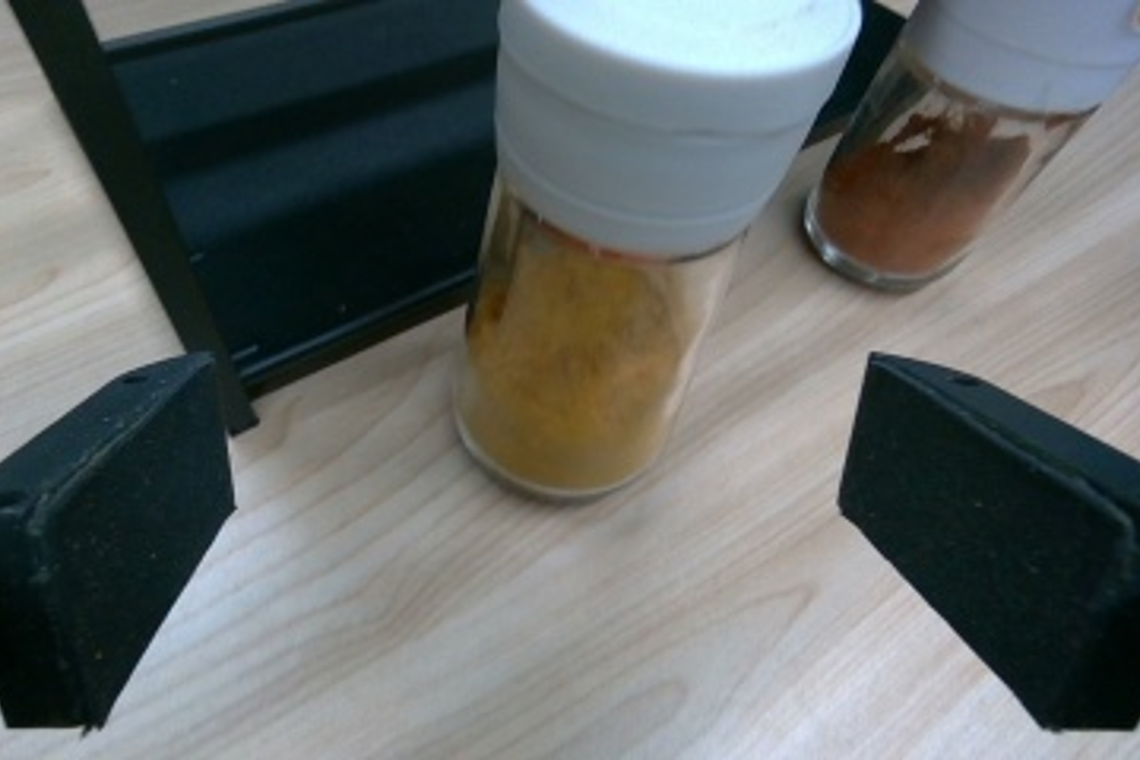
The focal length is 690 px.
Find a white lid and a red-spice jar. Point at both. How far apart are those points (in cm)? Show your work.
White lid: at (660, 96), depth ≈ 10.0 cm
Red-spice jar: at (1002, 71), depth ≈ 18.9 cm
Offset in the image plane ≈ 12.7 cm
Depth offset = 18.9 - 10.0 = 8.9 cm
Distance = sqrt(offset in the image plane^2 + depth offset^2) = sqrt(12.7^2 + 8.9^2) = 15.5 cm
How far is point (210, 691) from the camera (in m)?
0.171
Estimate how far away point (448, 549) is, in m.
0.196
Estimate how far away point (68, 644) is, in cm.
6.4
